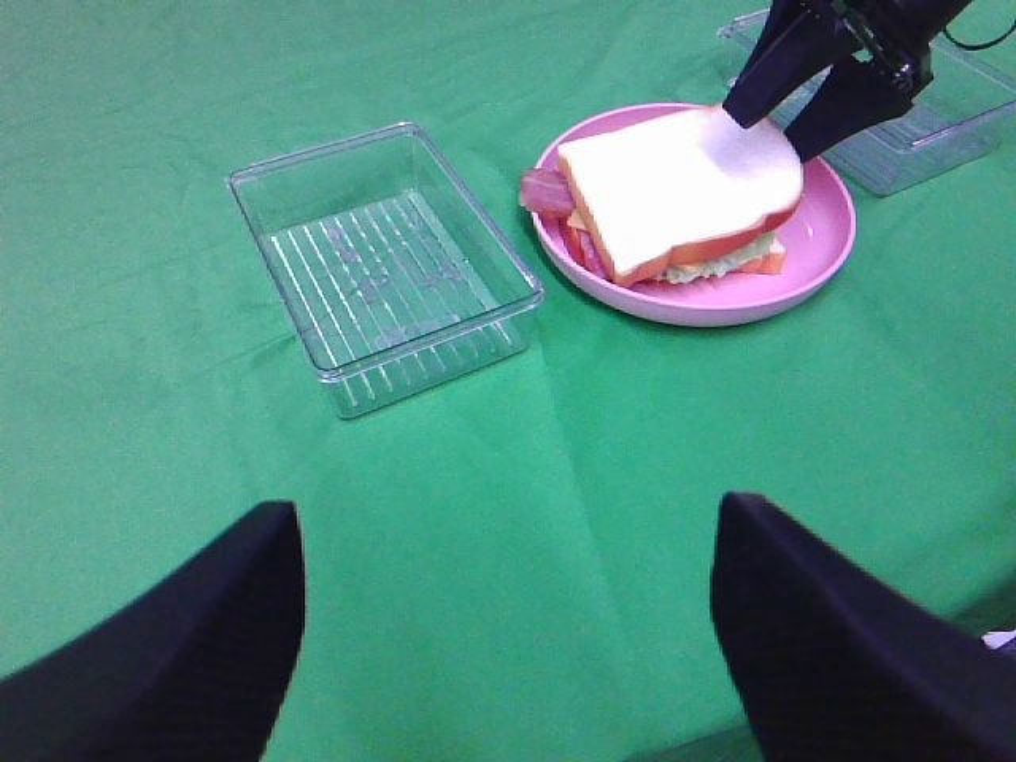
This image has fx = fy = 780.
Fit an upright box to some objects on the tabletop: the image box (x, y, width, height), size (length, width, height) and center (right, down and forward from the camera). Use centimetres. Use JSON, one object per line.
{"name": "clear plastic container", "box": [229, 122, 314, 296], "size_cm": [19.0, 13.2, 4.8], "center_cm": [-7.7, -7.5, 48.2]}

